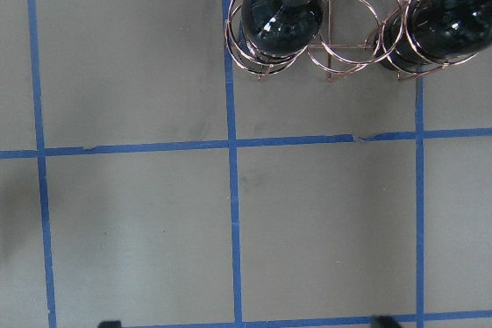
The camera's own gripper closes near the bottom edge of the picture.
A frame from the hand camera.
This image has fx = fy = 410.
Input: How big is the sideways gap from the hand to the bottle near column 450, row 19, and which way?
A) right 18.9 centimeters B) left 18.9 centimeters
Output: A) right 18.9 centimeters
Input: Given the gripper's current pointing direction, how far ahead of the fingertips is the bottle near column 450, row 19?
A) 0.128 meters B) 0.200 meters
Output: B) 0.200 meters
